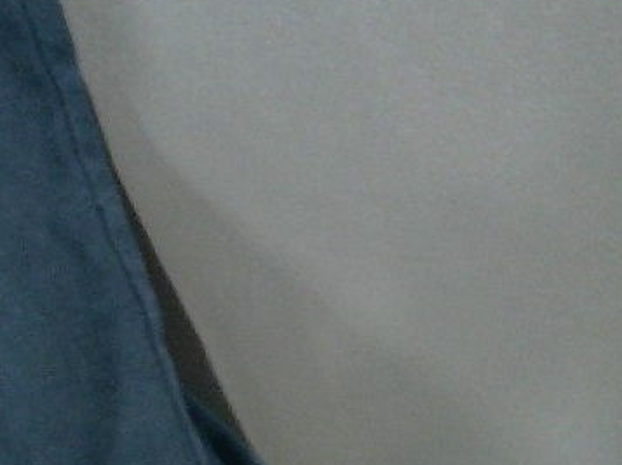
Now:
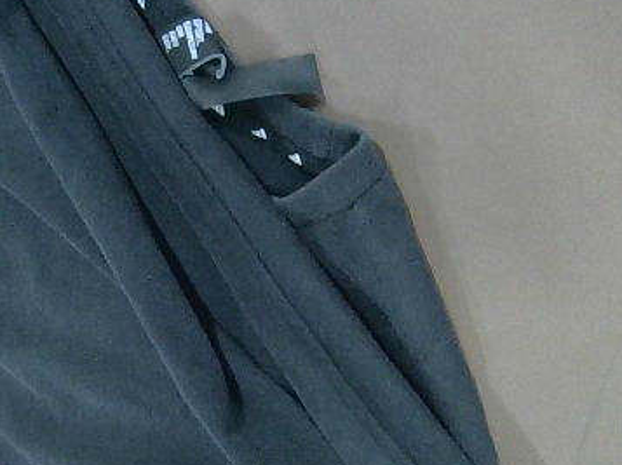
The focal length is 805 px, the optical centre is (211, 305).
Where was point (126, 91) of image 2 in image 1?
out of view
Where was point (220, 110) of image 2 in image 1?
out of view
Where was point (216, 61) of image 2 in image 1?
out of view
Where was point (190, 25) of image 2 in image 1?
out of view
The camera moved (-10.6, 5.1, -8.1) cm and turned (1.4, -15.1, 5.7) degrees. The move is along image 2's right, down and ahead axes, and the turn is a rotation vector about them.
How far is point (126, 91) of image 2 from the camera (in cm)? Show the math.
Same point in image 1: out of view, so can't triangulate
Estimated depth ≈ 35.1 cm
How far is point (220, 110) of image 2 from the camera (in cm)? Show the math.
Same point in image 1: out of view, so can't triangulate
Estimated depth ≈ 32.3 cm
